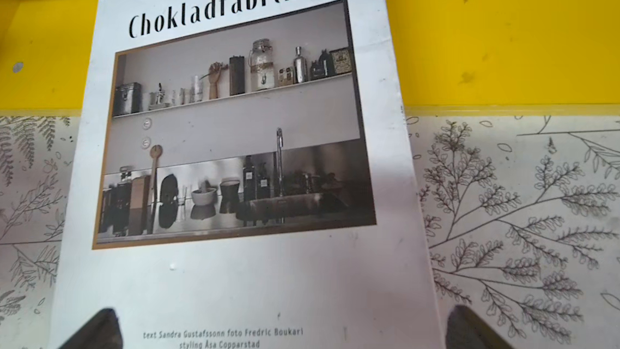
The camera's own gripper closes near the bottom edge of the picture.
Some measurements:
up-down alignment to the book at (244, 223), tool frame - down: 3 cm
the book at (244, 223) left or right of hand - left
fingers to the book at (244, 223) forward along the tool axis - 7 cm
